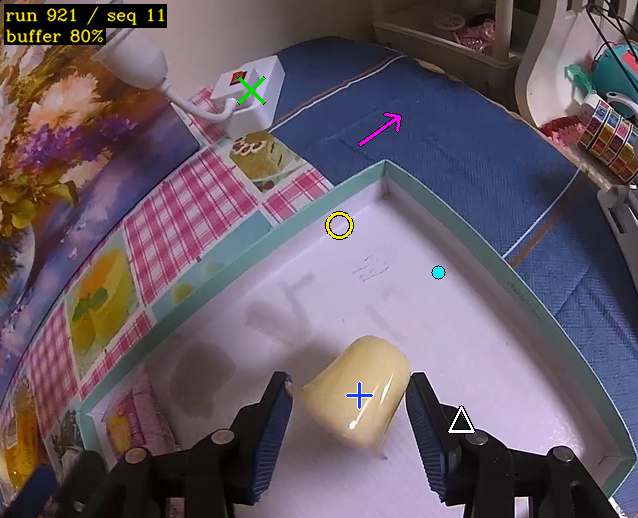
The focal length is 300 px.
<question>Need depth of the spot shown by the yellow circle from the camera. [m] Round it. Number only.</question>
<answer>0.19</answer>
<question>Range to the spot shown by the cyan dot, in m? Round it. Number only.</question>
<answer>0.17</answer>
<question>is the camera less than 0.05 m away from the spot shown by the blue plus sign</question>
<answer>No.</answer>
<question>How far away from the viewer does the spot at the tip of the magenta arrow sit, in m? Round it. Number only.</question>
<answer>0.24</answer>
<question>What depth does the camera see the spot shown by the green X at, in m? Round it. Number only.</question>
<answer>0.24</answer>
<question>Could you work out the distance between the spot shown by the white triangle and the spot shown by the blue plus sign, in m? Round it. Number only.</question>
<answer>0.04</answer>
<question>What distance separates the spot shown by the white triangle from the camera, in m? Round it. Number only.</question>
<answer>0.07</answer>
